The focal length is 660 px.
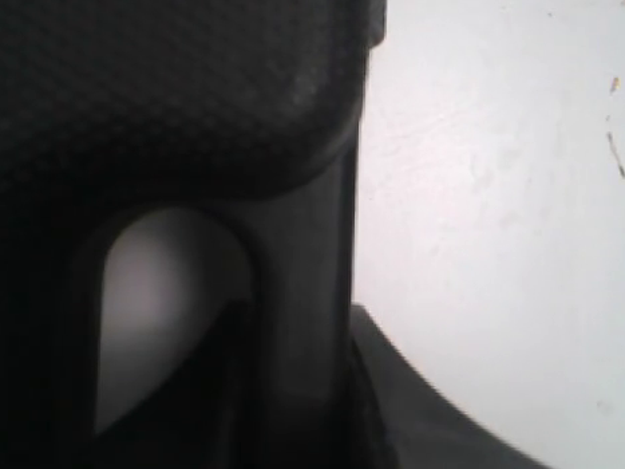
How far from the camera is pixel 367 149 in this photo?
0.420ft

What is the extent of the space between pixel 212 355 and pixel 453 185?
0.061 meters

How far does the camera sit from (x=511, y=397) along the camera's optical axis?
0.133 m

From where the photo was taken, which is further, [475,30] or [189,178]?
[475,30]

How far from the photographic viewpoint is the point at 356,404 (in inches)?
3.27

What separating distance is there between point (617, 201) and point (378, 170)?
4.9 cm

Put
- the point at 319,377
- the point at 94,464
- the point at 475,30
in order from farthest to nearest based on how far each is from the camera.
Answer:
the point at 475,30
the point at 319,377
the point at 94,464

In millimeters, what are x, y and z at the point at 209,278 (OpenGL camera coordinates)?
(-19, -8, -123)

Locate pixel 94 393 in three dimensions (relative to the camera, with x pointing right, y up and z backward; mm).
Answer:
(-38, -27, -115)

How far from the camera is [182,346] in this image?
4.86 inches

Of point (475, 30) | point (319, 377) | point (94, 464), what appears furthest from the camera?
point (475, 30)

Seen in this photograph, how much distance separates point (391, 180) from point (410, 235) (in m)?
0.011

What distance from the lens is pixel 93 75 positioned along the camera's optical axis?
0.241 ft

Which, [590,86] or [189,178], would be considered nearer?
[189,178]

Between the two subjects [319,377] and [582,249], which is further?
[582,249]

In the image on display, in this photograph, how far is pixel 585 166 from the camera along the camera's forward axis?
13.4cm

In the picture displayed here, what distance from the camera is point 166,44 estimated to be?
0.073m

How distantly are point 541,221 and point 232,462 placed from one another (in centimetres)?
8.9

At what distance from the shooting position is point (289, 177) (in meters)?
0.079

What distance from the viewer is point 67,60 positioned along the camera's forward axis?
0.073 metres

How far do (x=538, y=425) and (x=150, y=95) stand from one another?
102 millimetres

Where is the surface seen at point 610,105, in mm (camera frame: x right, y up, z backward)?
(60, 26, -135)
